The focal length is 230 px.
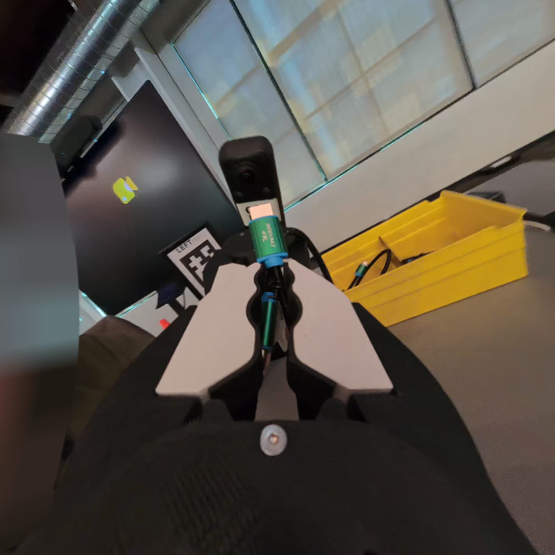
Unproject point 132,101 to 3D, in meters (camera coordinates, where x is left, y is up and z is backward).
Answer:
(0.820, 0.995, -1.317)

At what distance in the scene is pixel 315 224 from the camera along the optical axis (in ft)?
9.563

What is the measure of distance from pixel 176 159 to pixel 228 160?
4.933 feet

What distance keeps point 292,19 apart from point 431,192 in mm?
2195

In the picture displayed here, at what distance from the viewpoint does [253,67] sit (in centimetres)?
239.8

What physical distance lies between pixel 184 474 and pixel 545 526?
27.4 centimetres

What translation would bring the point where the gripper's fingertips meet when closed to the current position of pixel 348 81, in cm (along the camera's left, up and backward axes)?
(-71.3, 195.6, -218.9)

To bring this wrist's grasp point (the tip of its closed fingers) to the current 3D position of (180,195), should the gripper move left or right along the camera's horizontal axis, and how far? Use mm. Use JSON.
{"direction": "left", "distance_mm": 628}

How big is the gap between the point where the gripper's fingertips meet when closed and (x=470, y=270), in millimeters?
328

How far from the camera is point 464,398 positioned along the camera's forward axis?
0.252 metres

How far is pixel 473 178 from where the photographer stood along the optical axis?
2.420 metres

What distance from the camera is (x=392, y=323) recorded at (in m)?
0.392

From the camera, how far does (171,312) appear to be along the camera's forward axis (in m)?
3.149

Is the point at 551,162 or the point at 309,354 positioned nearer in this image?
the point at 309,354

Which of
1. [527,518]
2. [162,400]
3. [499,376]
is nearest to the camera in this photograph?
[162,400]

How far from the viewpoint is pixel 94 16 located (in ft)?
5.726

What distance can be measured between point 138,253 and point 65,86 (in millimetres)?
1700

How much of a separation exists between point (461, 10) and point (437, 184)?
1404mm

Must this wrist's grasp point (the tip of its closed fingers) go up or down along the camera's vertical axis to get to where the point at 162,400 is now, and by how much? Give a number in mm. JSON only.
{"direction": "down", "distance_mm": 39}

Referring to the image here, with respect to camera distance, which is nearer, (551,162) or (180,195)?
(551,162)

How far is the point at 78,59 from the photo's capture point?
1.902 m

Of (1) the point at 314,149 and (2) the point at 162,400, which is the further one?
(1) the point at 314,149

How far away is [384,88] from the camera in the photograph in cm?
231.2

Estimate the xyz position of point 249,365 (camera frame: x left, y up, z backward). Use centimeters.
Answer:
(0.9, -2.7, -7.1)

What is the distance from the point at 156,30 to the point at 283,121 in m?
1.456

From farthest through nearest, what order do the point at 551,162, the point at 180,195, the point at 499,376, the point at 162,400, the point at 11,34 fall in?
the point at 11,34 → the point at 180,195 → the point at 551,162 → the point at 499,376 → the point at 162,400

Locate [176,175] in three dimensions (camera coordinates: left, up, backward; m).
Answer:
(0.637, 0.640, -1.463)
